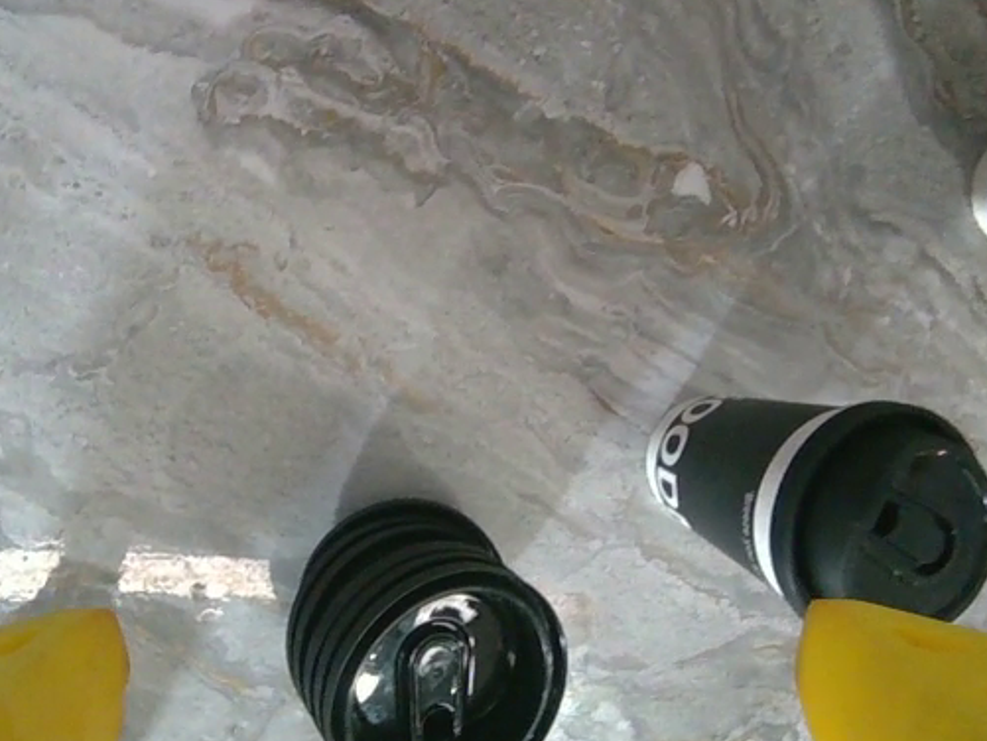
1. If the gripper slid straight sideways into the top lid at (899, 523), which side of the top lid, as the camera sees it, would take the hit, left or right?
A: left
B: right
A
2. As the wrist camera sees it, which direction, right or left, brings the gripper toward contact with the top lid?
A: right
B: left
A
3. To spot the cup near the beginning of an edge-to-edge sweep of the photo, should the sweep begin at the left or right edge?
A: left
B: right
B
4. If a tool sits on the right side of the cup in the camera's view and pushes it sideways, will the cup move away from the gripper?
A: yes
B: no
B
